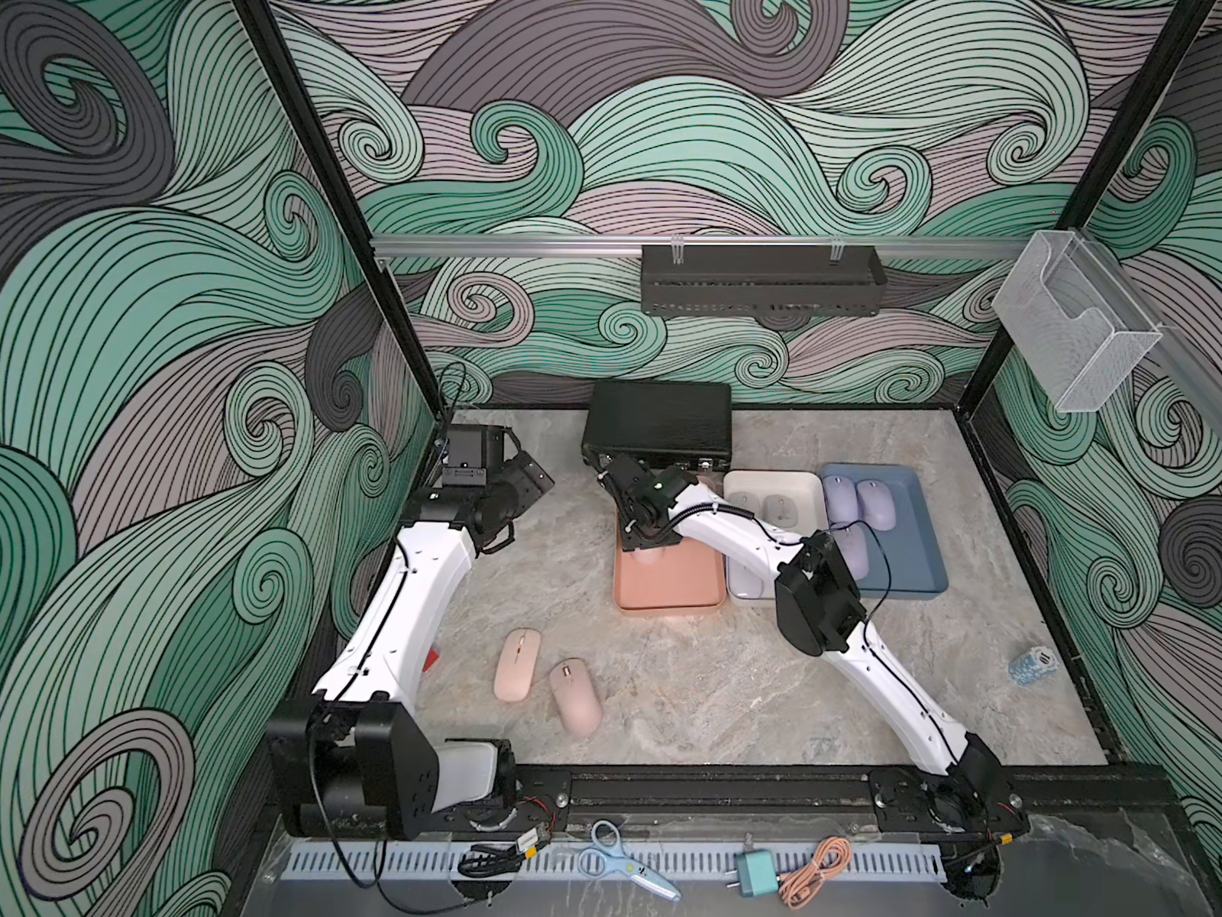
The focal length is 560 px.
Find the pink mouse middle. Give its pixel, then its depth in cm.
(577, 698), 81.9 cm
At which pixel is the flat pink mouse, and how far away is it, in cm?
(515, 672), 85.1 cm
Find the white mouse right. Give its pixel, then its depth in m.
(779, 510), 1.032 m
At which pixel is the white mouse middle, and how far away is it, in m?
(749, 501), 1.055 m
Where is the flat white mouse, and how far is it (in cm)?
(744, 582), 95.0 cm
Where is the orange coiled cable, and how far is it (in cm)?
(799, 888), 66.4 cm
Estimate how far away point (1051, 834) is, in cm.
72.0
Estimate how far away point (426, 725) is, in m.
0.820
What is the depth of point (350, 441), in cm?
95.9
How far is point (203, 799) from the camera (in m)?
0.654
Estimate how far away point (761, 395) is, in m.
1.254
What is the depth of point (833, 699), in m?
0.843
